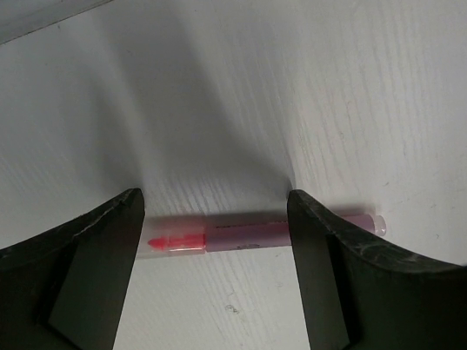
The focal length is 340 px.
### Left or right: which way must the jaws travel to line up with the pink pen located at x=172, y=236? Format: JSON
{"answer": "left"}

